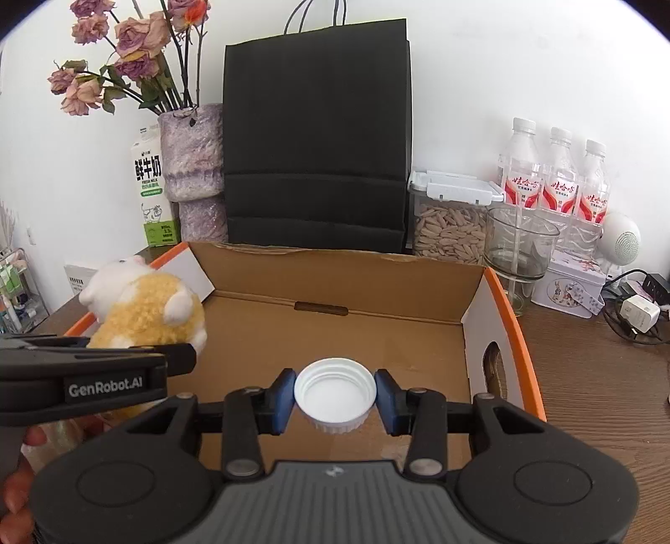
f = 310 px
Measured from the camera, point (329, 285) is 12.6 inches away.
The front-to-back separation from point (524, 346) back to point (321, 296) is 6.3 inches.
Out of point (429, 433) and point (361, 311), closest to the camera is point (429, 433).
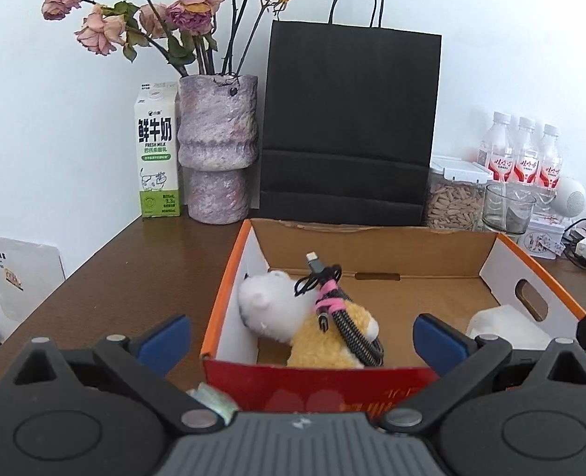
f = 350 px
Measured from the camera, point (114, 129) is 25.0 inches away.
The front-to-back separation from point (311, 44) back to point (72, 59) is 4.8 inches.
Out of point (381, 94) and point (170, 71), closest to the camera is point (381, 94).
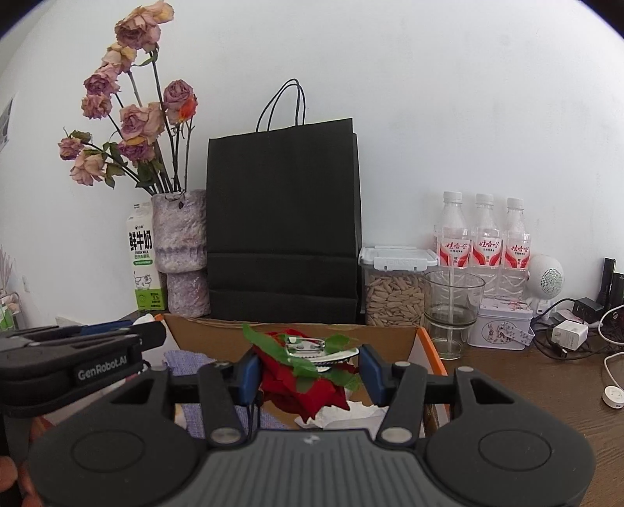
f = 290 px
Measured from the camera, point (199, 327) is 13.7 inches away.
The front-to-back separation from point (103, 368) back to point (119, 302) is 24.8 inches.
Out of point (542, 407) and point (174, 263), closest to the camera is point (542, 407).
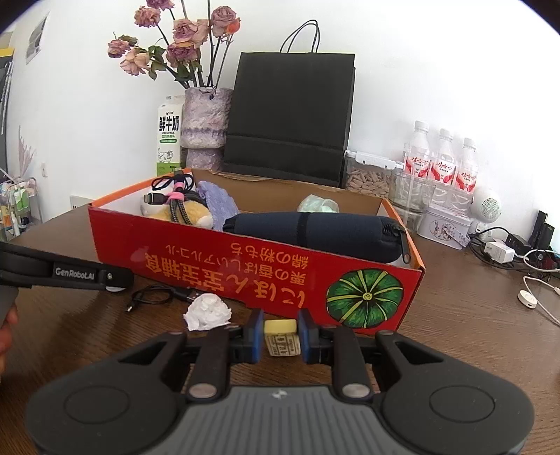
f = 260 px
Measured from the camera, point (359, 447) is 1.5 inches away.
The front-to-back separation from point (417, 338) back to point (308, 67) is 8.3 inches.
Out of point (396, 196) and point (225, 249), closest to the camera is point (225, 249).
